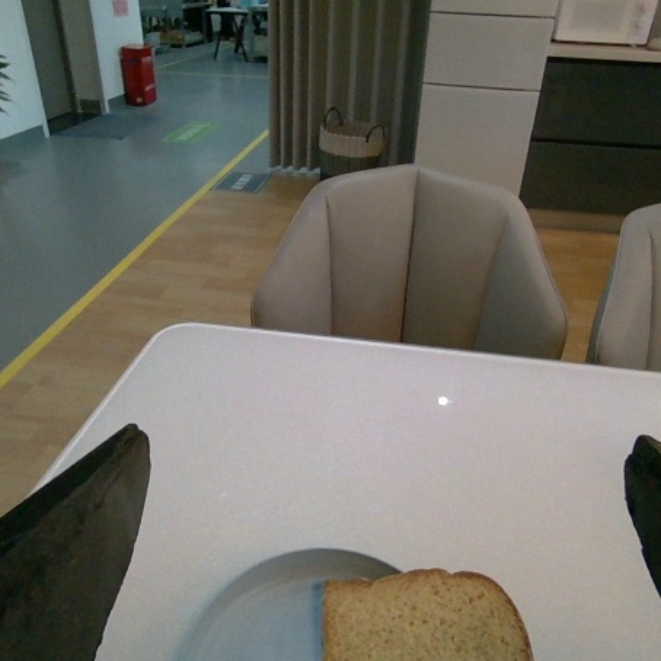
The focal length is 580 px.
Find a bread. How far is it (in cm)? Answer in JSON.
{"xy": [430, 618], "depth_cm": 39.0}
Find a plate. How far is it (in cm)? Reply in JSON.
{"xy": [262, 623], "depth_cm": 43.4}
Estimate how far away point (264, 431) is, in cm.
64.8
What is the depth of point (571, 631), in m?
0.438
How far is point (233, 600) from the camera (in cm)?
44.8
